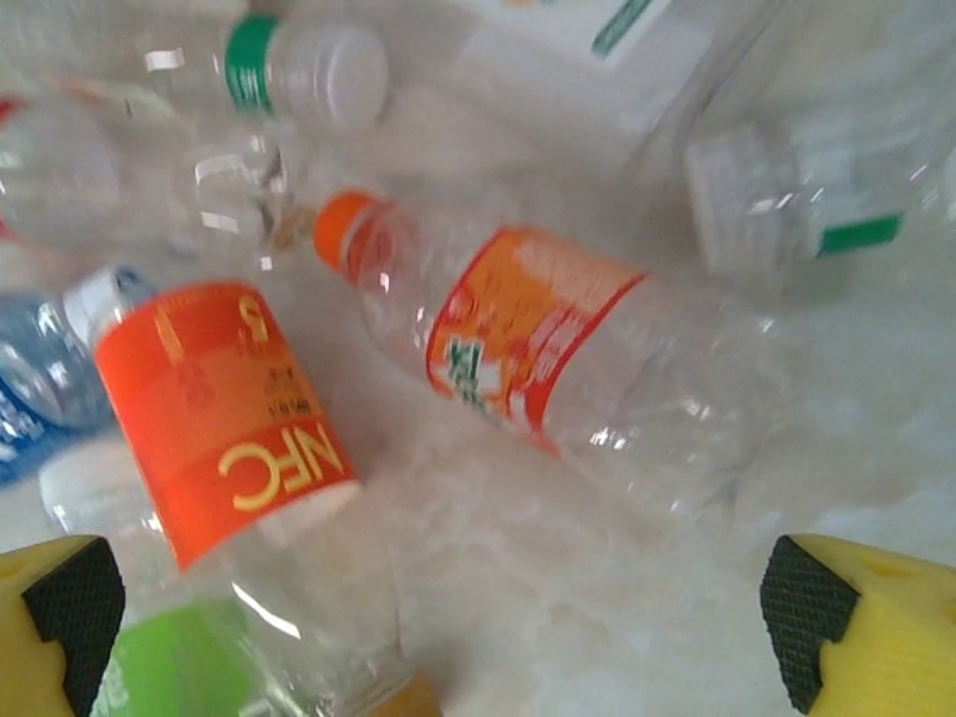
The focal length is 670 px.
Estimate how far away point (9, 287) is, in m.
0.311
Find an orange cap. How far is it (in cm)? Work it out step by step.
Location: (340, 216)
Endpoints: (326, 262), (357, 190)
Size in the image = sqrt((357 - 326)**2 + (262 - 190)**2) = 78 px
Real size ~ 2.7 cm
Distance from the camera = focal length * real size / size in the image = 670 * 2.7 / 78 = 23.2 cm
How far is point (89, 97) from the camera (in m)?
0.289
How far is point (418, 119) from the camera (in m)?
0.267
